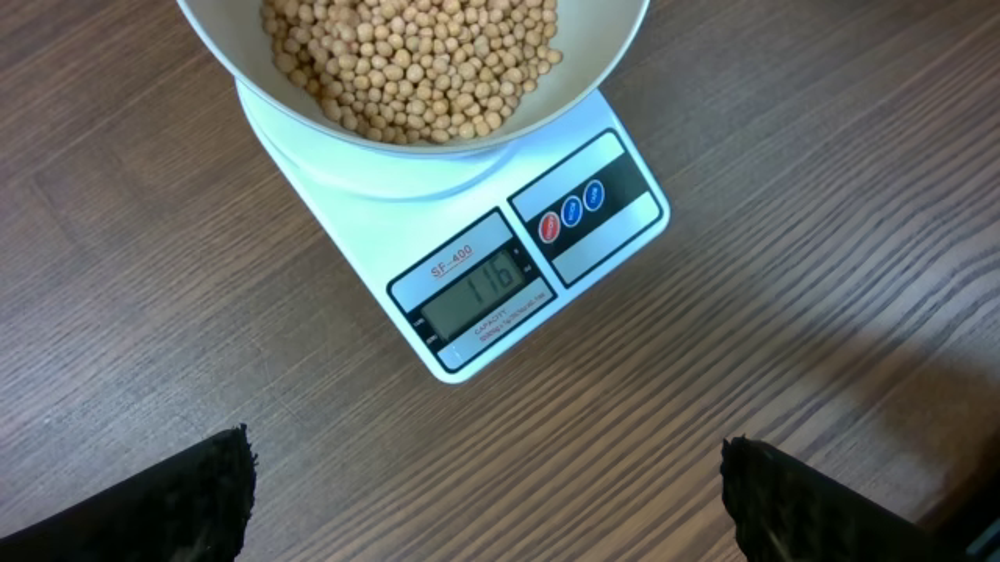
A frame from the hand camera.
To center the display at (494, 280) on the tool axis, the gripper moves 3 mm left and 38 mm down.
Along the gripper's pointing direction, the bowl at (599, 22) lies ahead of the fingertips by 165 mm.
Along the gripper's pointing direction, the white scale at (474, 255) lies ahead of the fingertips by 158 mm.
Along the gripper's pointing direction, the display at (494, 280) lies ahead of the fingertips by 157 mm.
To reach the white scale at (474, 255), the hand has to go left.
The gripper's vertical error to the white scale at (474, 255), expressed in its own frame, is 25 mm down.
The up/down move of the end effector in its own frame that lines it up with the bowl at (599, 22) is 77 mm up.
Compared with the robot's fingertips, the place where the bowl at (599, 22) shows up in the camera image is higher.
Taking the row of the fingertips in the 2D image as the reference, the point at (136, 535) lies below it.
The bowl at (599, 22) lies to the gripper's right.
